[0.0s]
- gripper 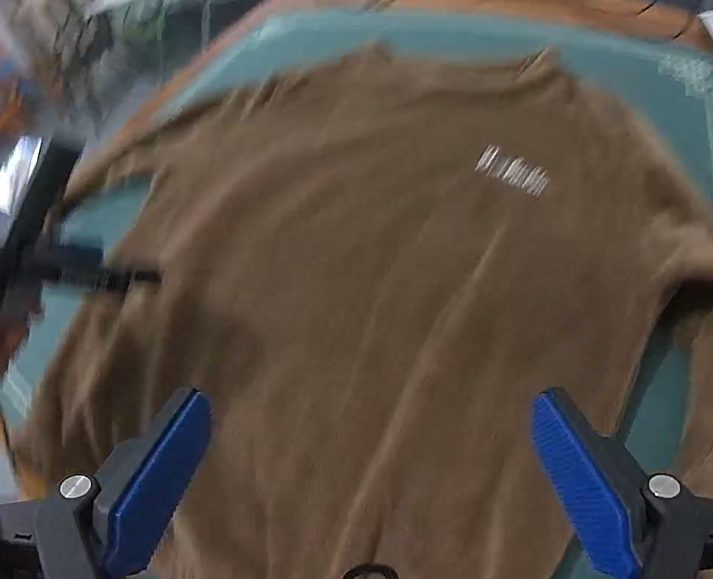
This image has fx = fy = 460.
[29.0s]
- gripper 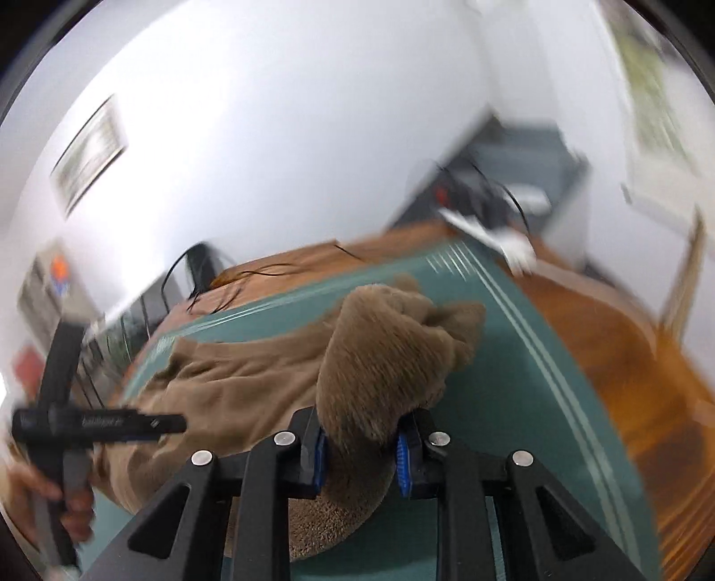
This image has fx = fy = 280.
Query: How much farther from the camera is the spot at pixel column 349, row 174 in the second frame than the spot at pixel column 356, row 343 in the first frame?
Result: 1.536 m
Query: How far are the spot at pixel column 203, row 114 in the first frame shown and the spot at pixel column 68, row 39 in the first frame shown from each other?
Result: 3.036 m
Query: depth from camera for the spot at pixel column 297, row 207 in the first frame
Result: 0.416 m
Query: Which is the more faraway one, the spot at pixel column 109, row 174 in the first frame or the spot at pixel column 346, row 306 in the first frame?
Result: The spot at pixel column 109, row 174 in the first frame
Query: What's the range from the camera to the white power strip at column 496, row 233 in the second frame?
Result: 0.430 m
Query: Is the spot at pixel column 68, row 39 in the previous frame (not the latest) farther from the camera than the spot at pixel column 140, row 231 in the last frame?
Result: Yes
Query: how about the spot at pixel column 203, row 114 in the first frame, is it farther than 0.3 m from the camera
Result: Yes
